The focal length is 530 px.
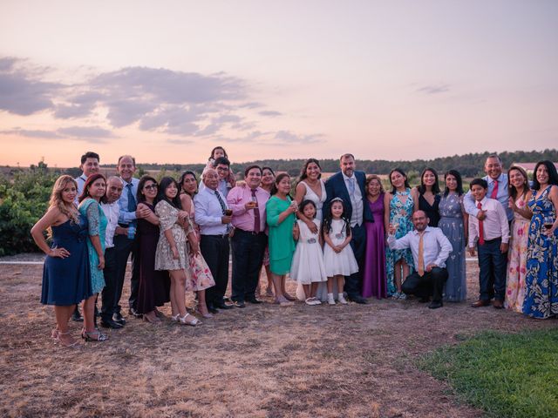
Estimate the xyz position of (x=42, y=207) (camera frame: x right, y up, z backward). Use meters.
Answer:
(-6.51, 0.04, -14.51)

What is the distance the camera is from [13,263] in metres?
11.1

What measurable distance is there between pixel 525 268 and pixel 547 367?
2.25 metres

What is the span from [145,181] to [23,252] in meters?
8.18

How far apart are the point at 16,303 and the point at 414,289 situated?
5.62 metres

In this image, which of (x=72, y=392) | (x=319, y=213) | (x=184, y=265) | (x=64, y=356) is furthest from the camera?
(x=319, y=213)

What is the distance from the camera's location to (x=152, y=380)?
4531 millimetres

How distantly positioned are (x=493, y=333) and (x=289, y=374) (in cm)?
251

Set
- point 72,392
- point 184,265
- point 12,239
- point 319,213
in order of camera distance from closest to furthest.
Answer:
1. point 72,392
2. point 184,265
3. point 319,213
4. point 12,239

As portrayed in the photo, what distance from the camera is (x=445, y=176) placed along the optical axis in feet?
24.9

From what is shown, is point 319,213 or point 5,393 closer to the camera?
point 5,393

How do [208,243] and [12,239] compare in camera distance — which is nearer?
[208,243]

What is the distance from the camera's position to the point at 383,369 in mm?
4773

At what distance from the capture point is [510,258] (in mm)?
6957

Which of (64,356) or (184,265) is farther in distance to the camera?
(184,265)

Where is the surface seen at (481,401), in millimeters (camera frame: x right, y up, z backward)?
(1552, -1478, -4039)

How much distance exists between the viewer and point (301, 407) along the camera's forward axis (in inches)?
156

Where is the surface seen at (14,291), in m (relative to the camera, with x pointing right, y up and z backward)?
(-4.18, -1.30, -8.33)

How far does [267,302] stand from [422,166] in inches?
1854

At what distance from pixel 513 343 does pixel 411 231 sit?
2.43 m

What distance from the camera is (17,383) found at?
449 cm

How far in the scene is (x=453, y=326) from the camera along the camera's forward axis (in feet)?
20.4

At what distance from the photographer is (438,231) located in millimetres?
7316
